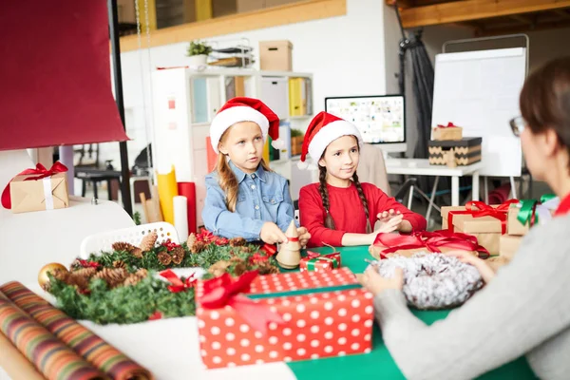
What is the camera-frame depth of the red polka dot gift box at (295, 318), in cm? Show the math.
Opposite edges: (197, 326), (374, 309)
Physical span across the line of sight ≈ 33.9 cm
Span in pixels = √((374 - 197)² + (326 - 309)²) = 178 px
Focal length ≈ 550 px
Depth = focal length · physical span / span in pixels = 550 · 33.9 / 178 = 104.7 cm
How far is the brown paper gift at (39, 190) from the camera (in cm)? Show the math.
Opposite edges: (10, 194), (67, 191)
Physical span across the line of sight ≈ 26.1 cm
Span in pixels = √((67 - 10)² + (194 - 191)²) = 57 px
Depth = focal length · physical span / span in pixels = 550 · 26.1 / 57 = 251.8 cm
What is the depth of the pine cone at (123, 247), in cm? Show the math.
Opposite edges: (112, 245), (135, 247)
Physical span across the line of sight ≈ 6.9 cm
Span in pixels = √((135 - 112)² + (247 - 245)²) = 23 px
Depth = focal length · physical span / span in pixels = 550 · 6.9 / 23 = 165.0 cm
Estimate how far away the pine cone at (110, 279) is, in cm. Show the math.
Opposite edges: (94, 275), (129, 275)
Physical span across the line of sight ≈ 8.4 cm
Span in pixels = 129 - 94 = 35 px
Depth = focal length · physical span / span in pixels = 550 · 8.4 / 35 = 132.0 cm
